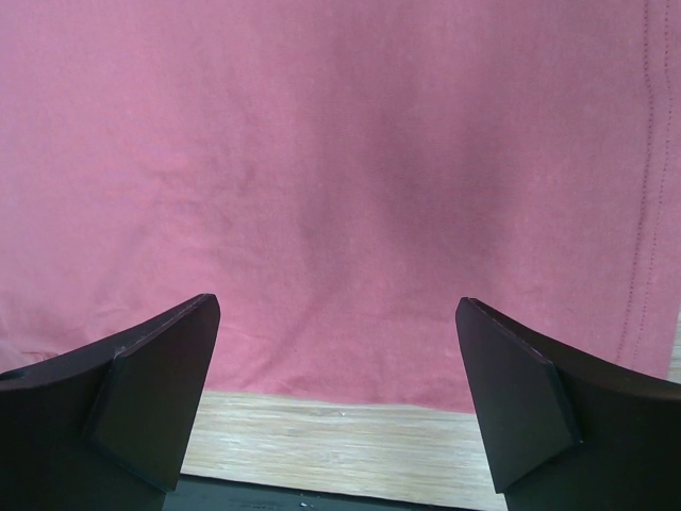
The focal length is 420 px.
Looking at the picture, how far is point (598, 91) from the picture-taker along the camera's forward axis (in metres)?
0.16

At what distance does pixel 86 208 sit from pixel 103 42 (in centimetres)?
10.1

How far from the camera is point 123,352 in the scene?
90mm

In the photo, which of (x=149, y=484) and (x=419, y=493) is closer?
(x=149, y=484)

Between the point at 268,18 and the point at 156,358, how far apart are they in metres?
0.16

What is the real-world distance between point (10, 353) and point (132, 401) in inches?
13.58

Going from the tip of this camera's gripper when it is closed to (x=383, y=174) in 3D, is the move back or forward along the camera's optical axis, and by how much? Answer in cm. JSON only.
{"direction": "forward", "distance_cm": 5.0}

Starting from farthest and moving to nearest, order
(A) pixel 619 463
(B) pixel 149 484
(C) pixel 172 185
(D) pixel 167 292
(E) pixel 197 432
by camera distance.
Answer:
(E) pixel 197 432, (D) pixel 167 292, (C) pixel 172 185, (B) pixel 149 484, (A) pixel 619 463

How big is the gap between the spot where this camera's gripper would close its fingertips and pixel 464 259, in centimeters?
8.1

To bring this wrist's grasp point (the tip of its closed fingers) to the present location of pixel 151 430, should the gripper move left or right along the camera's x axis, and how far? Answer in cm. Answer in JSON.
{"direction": "left", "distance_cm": 4.3}

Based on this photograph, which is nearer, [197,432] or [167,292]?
[167,292]

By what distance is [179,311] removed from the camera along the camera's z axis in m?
0.12

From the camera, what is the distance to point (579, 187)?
0.17 metres

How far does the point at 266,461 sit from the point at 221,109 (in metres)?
0.23

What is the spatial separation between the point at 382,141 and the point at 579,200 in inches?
3.52

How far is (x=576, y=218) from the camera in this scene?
0.18 meters

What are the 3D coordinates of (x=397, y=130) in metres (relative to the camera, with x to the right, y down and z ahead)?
(0.025, -0.057, 0.191)

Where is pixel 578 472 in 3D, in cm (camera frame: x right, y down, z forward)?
(4.2, 3.9, 7.3)

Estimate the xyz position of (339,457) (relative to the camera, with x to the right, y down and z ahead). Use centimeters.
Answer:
(-0.1, 12.8, 26.3)

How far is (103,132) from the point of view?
24.3cm

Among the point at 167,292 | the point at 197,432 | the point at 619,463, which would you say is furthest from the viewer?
the point at 197,432

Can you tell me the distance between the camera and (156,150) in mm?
235

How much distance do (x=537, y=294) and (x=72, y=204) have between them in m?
0.28

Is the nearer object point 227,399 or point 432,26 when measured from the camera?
point 432,26

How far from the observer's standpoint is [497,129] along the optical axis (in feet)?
0.58

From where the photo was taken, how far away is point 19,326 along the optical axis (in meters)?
0.33

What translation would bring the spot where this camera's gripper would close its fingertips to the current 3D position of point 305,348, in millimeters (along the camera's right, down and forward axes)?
(-18, 37, 95)
